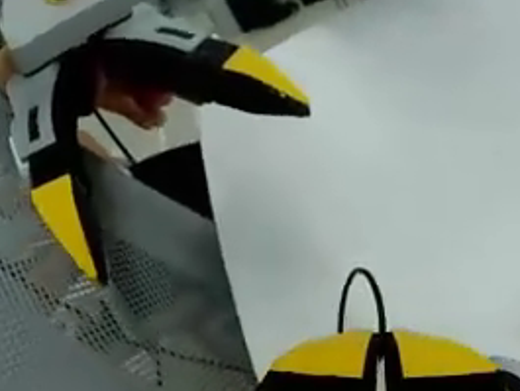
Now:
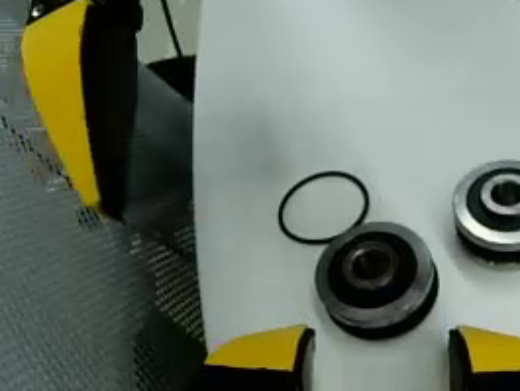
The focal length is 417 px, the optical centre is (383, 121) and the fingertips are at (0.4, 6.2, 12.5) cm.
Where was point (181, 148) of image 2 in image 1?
[189, 262]
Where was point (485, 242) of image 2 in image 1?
out of view
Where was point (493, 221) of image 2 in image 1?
out of view
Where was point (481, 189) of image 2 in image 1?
out of view
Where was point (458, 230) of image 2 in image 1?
out of view
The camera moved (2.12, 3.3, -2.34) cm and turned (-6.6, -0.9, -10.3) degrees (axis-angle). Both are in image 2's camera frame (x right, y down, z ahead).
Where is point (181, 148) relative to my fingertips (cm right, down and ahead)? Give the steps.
In image 1: (189, 262)
Lens distortion: too large to triangulate
Depth ≈ 27.6 cm
Right of the camera ≈ -14.6 cm
Down from the camera ≈ 2.0 cm
From the fingertips = (right, down, depth) − fingertips = (-14.6, 2.0, 27.6) − (0.4, 6.2, 12.5) = (-15.0, -4.2, 15.1) cm
Would the fingertips close on that exact spot? no
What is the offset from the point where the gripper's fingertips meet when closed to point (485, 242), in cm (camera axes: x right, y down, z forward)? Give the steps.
In image 1: out of view, so can't triangulate
Depth ≈ 13.9 cm
Right of the camera ≈ 3.6 cm
Down from the camera ≈ 4.3 cm
From the fingertips = (right, down, depth) − fingertips = (3.6, 4.3, 13.9) − (0.4, 6.2, 12.5) = (3.2, -1.9, 1.4) cm
Would the fingertips close on that exact spot? no
